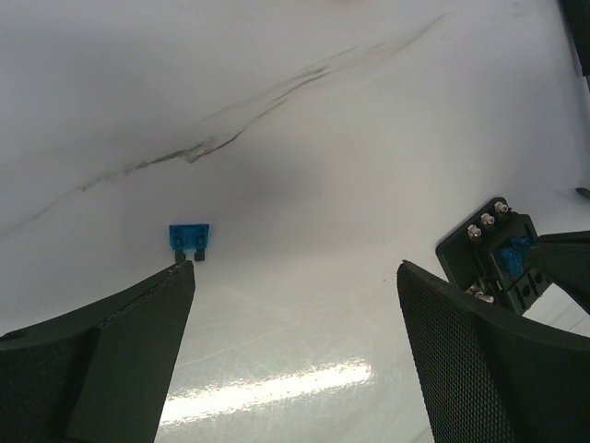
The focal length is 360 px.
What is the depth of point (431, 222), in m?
0.237
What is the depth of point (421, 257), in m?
0.235
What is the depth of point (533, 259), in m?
0.218
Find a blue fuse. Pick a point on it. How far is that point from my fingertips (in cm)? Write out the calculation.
Where the fingertips would meet: at (279, 266), depth ≈ 15.0 cm
Blue fuse: at (187, 237), depth ≈ 17.7 cm
Forward = object depth - fingertip depth = 17.7 - 15.0 = 2.7 cm
Right of the fingertips ≈ -4.6 cm
Down from the fingertips ≈ -1.1 cm
Total distance = sqrt(forward^2 + right^2 + down^2) = sqrt(2.7^2 + (-4.6)^2 + (-1.1)^2) = 5.4 cm
